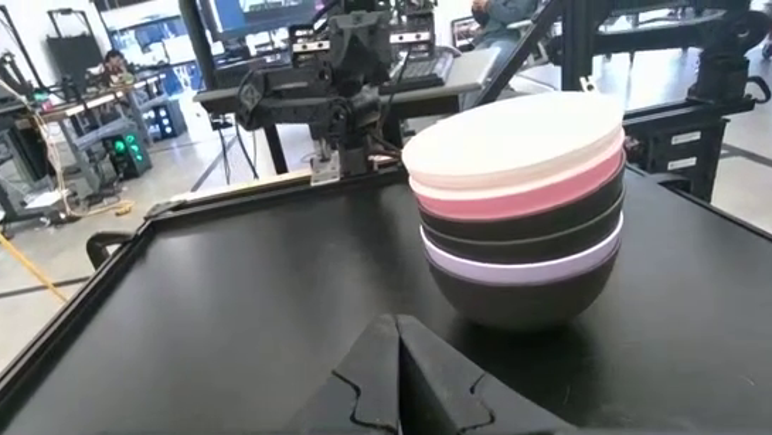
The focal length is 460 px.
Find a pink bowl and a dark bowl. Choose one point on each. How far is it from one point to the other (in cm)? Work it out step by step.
Pink bowl: pixel (517, 200), depth ≈ 28.2 cm
Dark bowl: pixel (506, 306), depth ≈ 32.6 cm
Gap across the image ≈ 7.0 cm
Depth gap = 32.6 - 28.2 = 4.4 cm
Distance = sqrt(gap across the image^2 + depth gap^2) = sqrt(7.0^2 + 4.4^2) = 8.3 cm
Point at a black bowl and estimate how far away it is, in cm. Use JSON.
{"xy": [534, 226], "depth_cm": 28.8}
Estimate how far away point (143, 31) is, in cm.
501.9
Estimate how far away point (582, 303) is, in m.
0.328
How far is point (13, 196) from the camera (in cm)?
379.4
